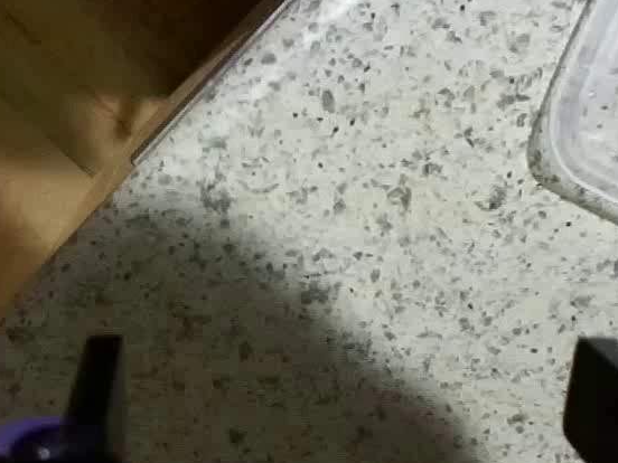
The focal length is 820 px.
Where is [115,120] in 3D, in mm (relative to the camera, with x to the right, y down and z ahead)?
(-274, -159, 1150)

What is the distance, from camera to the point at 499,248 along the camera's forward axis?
35.4cm

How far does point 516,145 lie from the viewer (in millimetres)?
343

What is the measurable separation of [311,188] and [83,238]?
96 millimetres

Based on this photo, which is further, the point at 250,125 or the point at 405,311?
the point at 405,311

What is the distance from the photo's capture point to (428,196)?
1.128 ft

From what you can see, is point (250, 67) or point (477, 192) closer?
point (250, 67)

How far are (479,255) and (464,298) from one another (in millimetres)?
19

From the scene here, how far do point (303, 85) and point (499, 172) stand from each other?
0.087 m

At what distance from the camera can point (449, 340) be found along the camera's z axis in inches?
14.26

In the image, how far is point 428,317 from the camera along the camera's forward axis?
0.358 meters

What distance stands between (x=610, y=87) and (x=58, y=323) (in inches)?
9.47

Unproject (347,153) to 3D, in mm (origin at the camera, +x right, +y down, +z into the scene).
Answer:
(14, -31, 335)

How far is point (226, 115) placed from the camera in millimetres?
325

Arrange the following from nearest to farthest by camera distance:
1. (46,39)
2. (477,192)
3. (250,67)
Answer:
(250,67), (477,192), (46,39)

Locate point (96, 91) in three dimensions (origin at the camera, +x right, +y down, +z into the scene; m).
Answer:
(-0.297, -0.197, 1.130)

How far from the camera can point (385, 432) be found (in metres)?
0.371

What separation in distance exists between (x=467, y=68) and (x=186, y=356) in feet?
0.534

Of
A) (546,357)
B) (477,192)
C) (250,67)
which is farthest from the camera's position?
(546,357)

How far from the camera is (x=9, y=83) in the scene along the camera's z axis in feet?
3.656

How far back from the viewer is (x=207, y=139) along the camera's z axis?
327 millimetres

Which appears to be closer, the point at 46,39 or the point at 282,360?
the point at 282,360

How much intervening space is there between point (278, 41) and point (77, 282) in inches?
5.02
